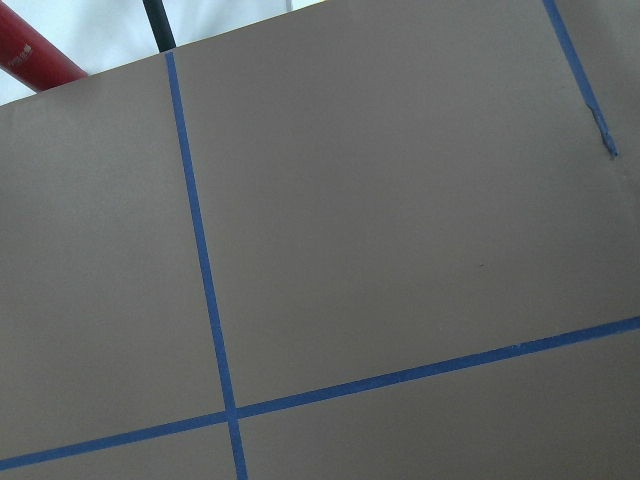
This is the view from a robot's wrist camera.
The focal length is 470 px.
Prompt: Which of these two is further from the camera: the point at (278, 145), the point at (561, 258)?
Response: the point at (278, 145)

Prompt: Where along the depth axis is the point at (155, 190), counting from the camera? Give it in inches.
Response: roughly 19.6 inches

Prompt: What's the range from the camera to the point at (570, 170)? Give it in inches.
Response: roughly 17.0 inches

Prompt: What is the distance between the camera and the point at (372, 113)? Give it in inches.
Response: roughly 18.7 inches

